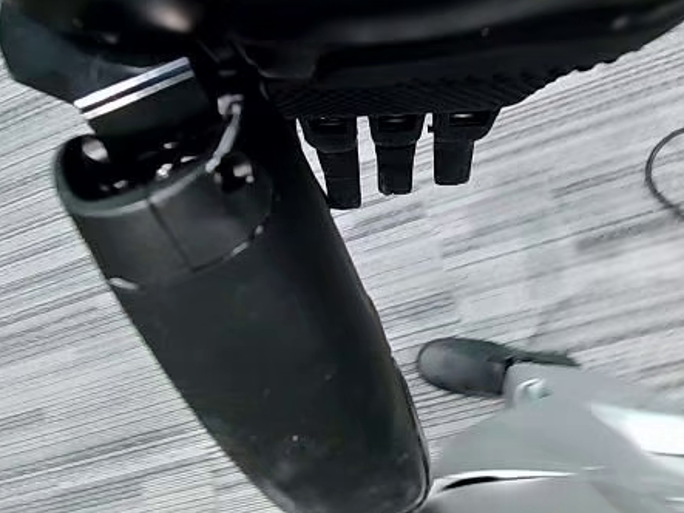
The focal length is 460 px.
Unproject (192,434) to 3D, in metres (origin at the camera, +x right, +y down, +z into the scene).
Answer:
(-0.219, 0.258, 0.704)

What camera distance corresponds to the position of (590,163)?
596mm

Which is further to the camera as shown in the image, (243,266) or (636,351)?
(636,351)

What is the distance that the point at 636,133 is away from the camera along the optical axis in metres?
0.586

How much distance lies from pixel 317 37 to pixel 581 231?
623mm

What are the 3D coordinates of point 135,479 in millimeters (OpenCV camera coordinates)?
(-307, 329, 720)

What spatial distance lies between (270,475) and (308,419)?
14 millimetres

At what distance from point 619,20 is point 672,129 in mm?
663

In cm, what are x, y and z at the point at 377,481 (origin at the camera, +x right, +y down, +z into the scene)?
(0.7, 4.3, 9.3)

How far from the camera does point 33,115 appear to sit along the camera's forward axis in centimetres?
79.3

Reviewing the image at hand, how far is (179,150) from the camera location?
62 mm

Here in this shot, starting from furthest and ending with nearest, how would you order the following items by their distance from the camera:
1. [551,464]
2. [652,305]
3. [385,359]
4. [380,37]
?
1. [652,305]
2. [551,464]
3. [385,359]
4. [380,37]

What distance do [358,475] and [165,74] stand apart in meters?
0.076

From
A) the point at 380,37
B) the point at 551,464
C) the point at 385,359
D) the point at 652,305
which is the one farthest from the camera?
the point at 652,305

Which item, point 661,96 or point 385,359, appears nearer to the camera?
point 385,359

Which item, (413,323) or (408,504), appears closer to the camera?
(408,504)

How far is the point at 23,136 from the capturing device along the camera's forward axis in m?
0.796

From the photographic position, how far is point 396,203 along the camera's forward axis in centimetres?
64.2

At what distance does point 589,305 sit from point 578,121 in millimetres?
236

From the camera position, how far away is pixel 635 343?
0.580 metres

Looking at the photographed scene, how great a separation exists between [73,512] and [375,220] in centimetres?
63.8

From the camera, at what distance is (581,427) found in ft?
0.945

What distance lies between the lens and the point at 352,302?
0.081m
